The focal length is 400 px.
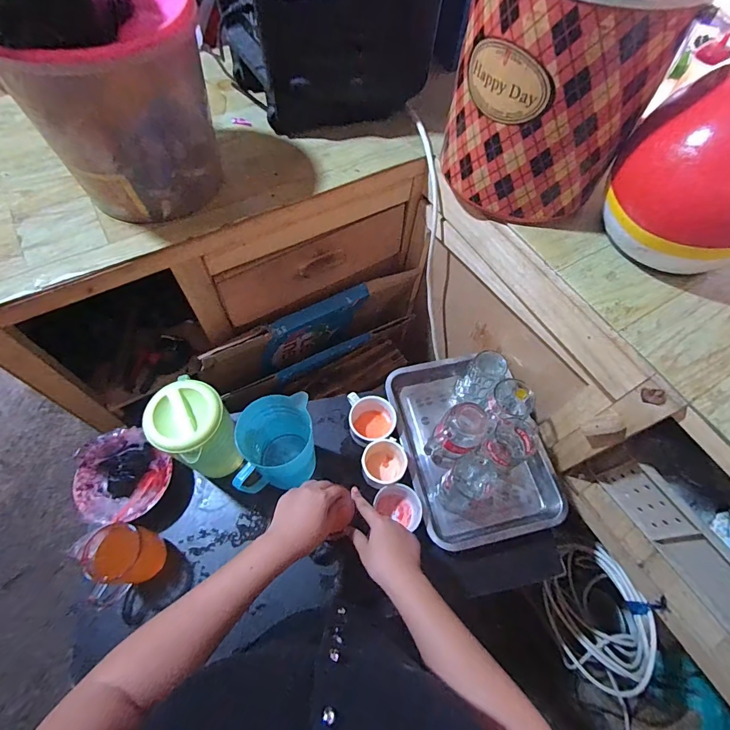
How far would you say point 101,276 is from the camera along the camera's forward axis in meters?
0.591

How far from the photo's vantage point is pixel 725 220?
20.12 inches

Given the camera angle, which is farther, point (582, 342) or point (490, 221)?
point (490, 221)

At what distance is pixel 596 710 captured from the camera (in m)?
1.177

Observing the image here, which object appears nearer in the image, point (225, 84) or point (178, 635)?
point (178, 635)

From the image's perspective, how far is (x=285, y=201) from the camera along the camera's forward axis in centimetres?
67.6

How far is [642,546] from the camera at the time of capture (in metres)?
0.732

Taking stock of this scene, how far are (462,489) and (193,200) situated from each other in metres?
0.671

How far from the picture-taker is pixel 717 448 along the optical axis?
1.677 ft

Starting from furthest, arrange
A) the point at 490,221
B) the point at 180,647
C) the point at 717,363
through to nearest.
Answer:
the point at 490,221 > the point at 717,363 > the point at 180,647

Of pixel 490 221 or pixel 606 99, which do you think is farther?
pixel 490 221

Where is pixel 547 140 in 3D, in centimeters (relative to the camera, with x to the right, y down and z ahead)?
(24.4, -30.1, 53.6)

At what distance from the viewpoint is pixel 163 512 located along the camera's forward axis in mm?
891

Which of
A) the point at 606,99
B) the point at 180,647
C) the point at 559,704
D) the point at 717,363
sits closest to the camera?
the point at 180,647

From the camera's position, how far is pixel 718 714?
3.330 feet

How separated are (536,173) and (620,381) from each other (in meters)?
0.325

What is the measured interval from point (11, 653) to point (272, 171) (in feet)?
5.630

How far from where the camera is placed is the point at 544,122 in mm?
520

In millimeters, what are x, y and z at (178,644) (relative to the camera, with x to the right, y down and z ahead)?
(-190, 285, 408)

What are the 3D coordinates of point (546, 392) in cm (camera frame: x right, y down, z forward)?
(35.2, 5.3, 77.8)

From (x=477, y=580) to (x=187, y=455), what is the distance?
51.4cm

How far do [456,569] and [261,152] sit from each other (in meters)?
0.803

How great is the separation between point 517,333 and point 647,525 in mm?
425
